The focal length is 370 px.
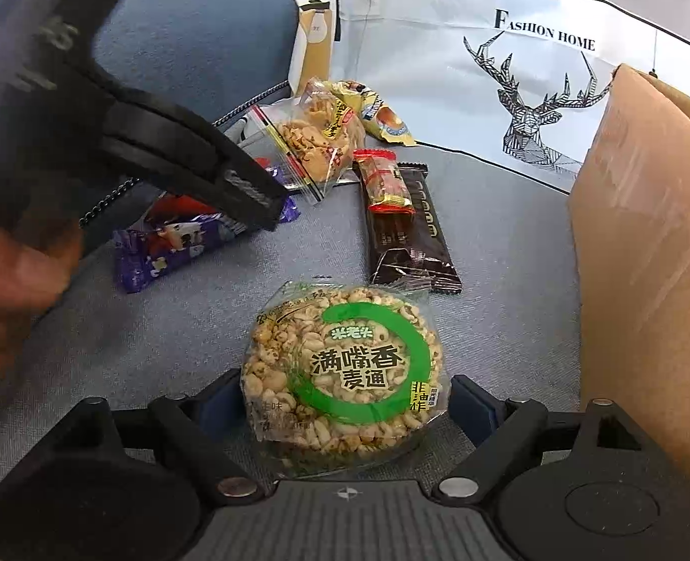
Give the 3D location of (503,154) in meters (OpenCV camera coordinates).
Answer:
(0.156, -0.125, 0.332)

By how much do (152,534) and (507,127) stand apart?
451 mm

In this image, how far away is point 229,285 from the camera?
0.20m

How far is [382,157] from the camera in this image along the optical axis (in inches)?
10.04

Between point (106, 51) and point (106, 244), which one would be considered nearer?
point (106, 51)

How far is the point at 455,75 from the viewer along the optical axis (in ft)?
1.25

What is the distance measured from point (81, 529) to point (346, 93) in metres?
0.38

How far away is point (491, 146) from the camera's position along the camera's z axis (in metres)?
0.34

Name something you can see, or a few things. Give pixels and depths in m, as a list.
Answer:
- puffed-grain cake (347,375): 0.113 m

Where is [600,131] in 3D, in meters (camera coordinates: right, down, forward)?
(0.193, -0.114, 0.219)

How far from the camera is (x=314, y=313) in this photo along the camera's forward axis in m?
0.13

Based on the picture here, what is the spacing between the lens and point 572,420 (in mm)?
79

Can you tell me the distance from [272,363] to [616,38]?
0.52 meters

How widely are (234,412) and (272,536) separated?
7.4cm

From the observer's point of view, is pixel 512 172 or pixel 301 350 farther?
pixel 512 172

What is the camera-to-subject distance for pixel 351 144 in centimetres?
26.2

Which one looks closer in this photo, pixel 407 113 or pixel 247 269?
pixel 247 269

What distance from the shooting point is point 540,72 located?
0.35m
